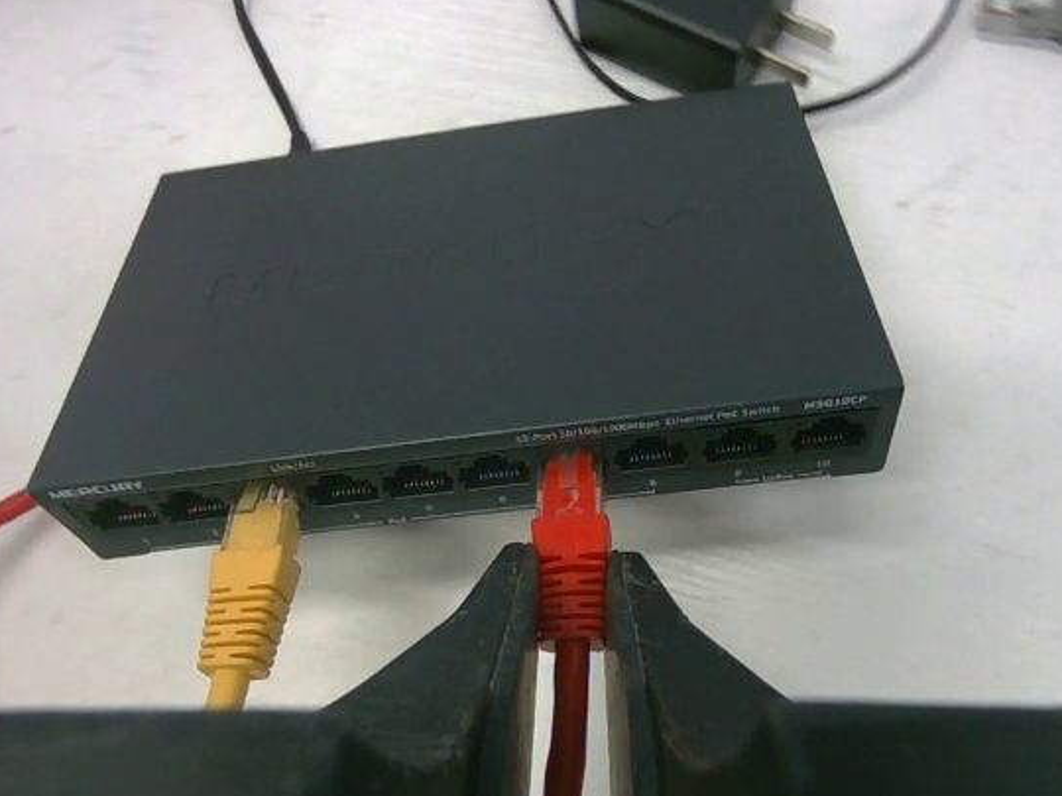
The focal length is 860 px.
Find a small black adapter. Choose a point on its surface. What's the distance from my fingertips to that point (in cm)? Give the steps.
Where the fingertips would meet: pixel (572, 567), depth ≈ 14.9 cm
Small black adapter: pixel (691, 40), depth ≈ 21.6 cm
Forward = object depth - fingertip depth = 21.6 - 14.9 = 6.7 cm
Right of the fingertips ≈ 2.9 cm
Down from the fingertips ≈ -12.6 cm
Straight-line distance = √(forward² + right² + down²) = √(6.7² + 2.9² + (-12.6)²) = 14.6 cm
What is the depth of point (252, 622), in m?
0.142
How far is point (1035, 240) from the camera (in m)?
0.213
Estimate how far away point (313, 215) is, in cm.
19.1
